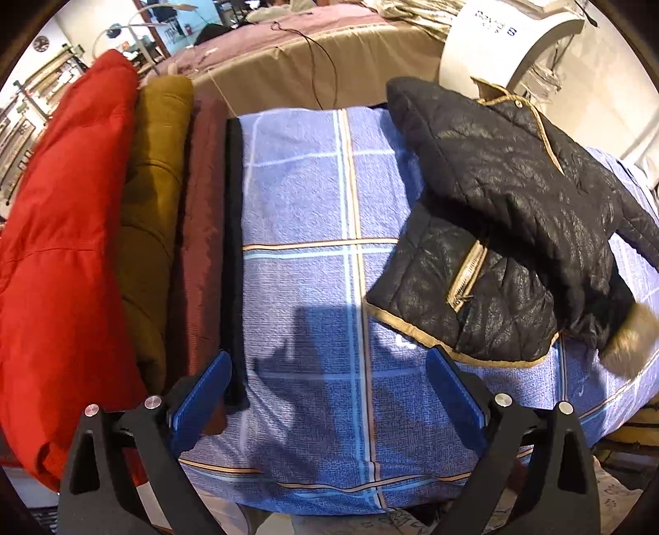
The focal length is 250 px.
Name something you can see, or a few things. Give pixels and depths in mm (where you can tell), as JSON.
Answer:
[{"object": "blue checked bed cover", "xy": [321, 255], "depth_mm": 300}, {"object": "black quilted jacket", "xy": [507, 214], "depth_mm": 194}, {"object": "furry cuff", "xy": [630, 346]}, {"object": "brown covered bed", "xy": [330, 58], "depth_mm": 730}, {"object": "white machine", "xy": [507, 41]}]

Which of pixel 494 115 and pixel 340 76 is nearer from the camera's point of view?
pixel 494 115

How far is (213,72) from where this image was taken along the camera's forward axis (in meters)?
0.628

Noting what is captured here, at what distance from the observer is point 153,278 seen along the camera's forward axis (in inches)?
6.96

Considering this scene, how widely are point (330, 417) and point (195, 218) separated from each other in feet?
0.845

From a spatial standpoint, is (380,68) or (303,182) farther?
(380,68)

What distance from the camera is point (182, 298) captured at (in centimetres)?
20.6

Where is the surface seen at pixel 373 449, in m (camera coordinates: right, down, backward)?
(0.050, 0.193, -0.228)

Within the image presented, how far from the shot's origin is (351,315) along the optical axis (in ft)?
0.909

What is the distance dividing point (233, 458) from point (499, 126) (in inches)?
20.53

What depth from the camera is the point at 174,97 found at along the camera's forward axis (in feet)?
0.763

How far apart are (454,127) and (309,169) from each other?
0.666ft

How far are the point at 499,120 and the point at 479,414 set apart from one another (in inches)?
13.21

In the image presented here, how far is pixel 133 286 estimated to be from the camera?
0.154 meters

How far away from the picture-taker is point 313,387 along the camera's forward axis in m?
0.259

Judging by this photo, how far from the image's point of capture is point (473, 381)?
77mm

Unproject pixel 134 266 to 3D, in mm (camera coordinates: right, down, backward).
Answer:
(-155, -7, -159)

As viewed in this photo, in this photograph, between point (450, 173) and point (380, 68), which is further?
point (380, 68)
